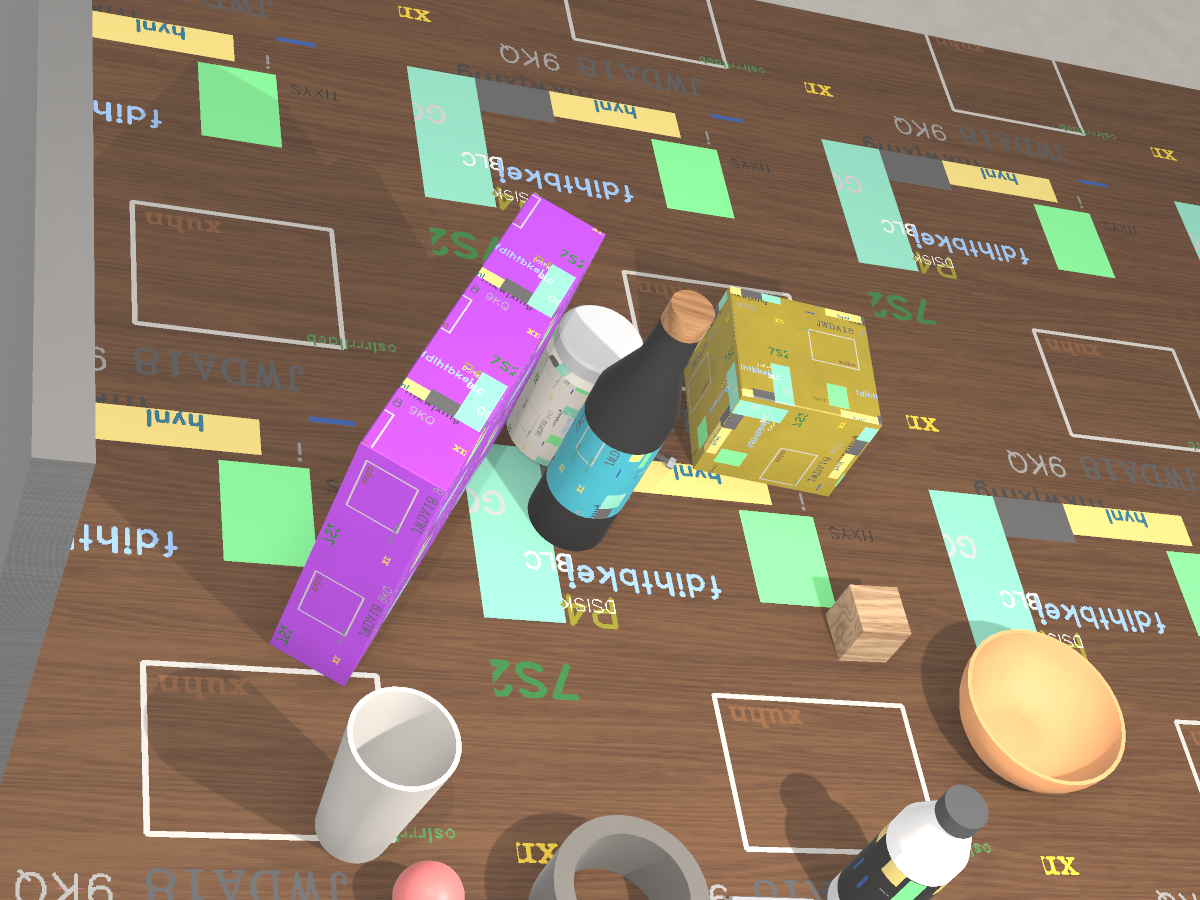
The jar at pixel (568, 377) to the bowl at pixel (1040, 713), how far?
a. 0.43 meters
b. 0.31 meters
a
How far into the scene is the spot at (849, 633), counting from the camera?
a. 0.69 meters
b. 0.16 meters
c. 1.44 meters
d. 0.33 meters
c
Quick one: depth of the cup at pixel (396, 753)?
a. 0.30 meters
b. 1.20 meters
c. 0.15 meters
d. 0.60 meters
b
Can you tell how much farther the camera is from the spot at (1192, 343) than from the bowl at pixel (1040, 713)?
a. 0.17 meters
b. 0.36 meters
b
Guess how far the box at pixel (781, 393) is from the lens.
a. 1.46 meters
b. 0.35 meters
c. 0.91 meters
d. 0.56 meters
a
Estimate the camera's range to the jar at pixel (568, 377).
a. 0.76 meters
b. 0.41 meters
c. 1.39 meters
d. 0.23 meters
c
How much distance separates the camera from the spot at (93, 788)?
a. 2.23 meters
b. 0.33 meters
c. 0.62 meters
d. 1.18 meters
d
